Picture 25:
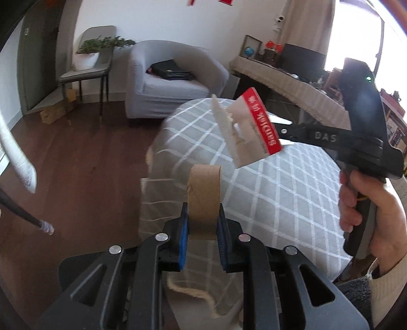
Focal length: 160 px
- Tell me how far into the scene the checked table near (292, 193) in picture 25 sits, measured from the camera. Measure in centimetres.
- Roughly 20 cm
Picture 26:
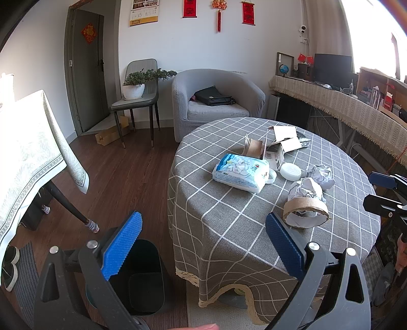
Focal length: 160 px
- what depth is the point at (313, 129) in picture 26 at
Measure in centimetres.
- Roughly 142 cm
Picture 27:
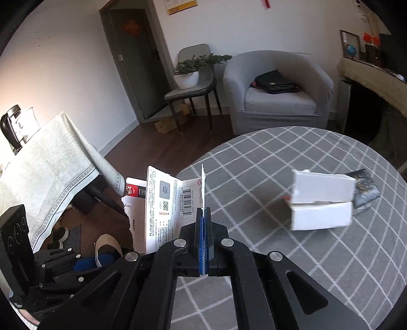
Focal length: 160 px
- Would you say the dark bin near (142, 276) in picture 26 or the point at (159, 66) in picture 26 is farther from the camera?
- The point at (159, 66) in picture 26
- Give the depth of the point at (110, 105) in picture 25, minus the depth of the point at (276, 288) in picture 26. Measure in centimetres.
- 113 cm
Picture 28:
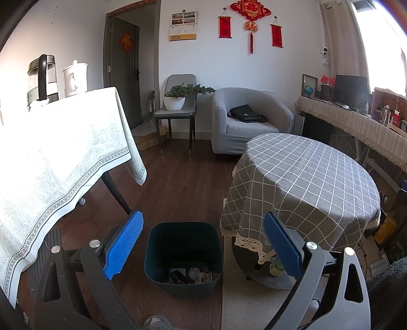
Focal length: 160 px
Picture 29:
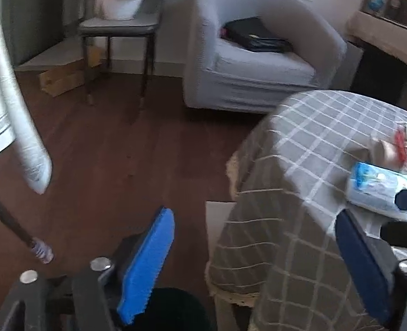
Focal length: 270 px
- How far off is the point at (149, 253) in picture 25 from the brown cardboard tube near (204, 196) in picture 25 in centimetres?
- Roughly 5 cm
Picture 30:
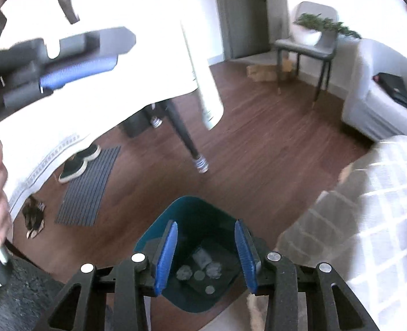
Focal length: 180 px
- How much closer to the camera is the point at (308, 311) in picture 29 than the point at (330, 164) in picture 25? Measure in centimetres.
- 10 cm
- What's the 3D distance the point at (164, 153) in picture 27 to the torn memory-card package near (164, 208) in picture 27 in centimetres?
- Roughly 128 cm
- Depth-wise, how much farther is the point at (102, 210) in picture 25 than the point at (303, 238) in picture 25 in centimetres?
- Roughly 45 cm
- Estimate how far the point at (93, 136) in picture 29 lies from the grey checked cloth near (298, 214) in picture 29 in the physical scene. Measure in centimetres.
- Roughly 110 cm
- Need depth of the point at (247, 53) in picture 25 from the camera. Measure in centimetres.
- Roughly 133 cm
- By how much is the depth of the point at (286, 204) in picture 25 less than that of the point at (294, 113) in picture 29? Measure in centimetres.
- 19 cm
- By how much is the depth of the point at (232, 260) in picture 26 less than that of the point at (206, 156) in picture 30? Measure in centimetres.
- 76 cm
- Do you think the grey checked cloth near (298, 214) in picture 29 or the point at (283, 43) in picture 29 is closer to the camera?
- The grey checked cloth near (298, 214) in picture 29
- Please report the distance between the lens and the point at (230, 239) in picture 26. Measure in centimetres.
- Roughly 15 cm
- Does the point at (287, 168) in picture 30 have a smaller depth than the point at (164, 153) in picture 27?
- Yes
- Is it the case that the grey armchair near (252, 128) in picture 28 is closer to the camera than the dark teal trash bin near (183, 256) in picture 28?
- No
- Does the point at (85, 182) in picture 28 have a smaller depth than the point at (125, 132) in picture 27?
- Yes
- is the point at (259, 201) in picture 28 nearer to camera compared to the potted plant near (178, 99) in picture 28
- Yes
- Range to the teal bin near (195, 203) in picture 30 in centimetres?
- Roughly 43 cm
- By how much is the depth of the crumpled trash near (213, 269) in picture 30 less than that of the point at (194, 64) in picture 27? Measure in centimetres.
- 50 cm
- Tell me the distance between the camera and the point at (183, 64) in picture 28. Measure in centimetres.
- Roughly 153 cm
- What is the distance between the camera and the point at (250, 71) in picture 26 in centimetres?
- Roughly 144 cm
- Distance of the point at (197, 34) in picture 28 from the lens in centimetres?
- Roughly 131 cm
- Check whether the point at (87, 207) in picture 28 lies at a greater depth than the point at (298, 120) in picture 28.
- No
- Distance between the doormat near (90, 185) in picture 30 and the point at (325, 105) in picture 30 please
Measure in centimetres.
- Roughly 173 cm
